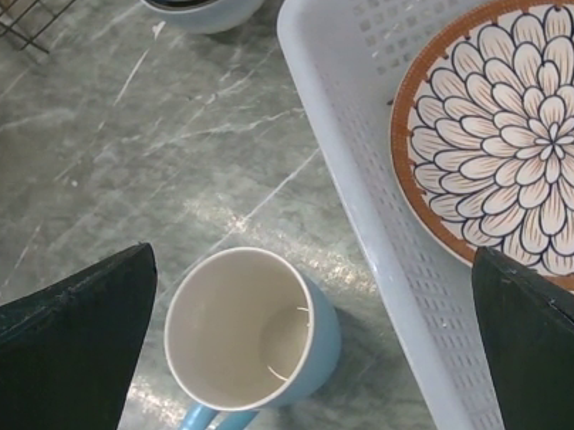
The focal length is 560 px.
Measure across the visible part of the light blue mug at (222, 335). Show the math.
Real size: about 8.1 cm
Edges: (184, 278), (271, 407)
Size in the image = sqrt((271 - 184)^2 + (407 - 278)^2) = 156 px
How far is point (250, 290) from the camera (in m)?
0.33
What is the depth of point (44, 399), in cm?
9.3
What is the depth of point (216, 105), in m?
0.47
